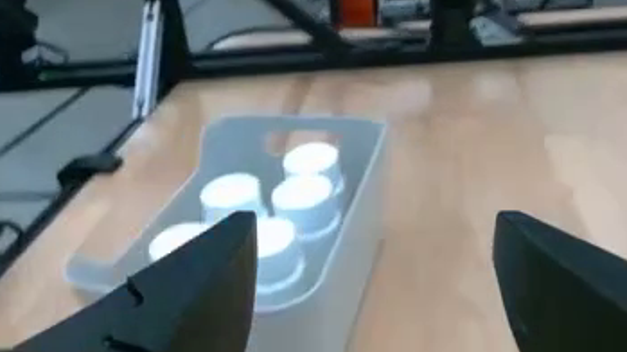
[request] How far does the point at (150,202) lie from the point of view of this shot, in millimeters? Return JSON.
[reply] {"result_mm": 503}
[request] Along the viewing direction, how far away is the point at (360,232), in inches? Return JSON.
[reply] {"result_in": 13.3}
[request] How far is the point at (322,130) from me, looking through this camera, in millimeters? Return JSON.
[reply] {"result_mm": 401}
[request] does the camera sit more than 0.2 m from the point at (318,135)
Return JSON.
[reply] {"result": true}
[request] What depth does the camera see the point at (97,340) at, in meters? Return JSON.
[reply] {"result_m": 0.061}
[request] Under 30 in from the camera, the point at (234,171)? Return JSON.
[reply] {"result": true}
